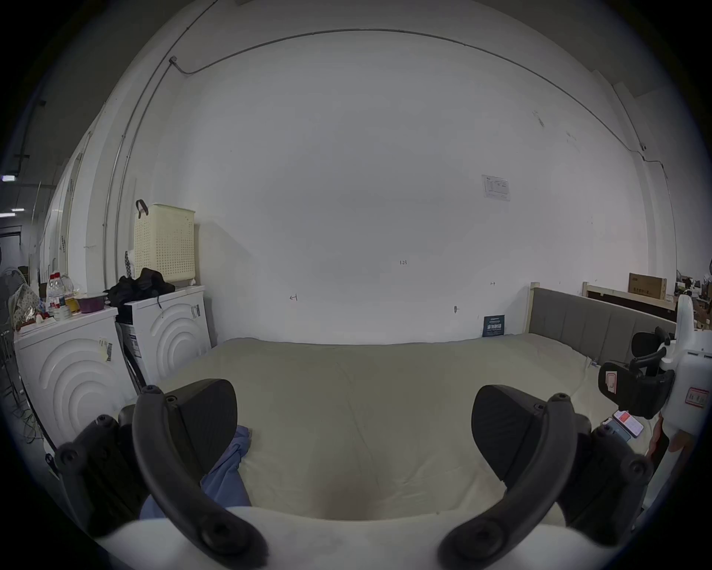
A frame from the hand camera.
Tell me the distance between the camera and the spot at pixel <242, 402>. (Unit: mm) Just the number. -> 591
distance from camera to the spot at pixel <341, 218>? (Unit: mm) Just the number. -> 1170
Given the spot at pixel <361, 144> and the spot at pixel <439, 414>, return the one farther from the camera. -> spot at pixel <361, 144>
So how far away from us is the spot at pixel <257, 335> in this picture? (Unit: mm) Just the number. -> 1271
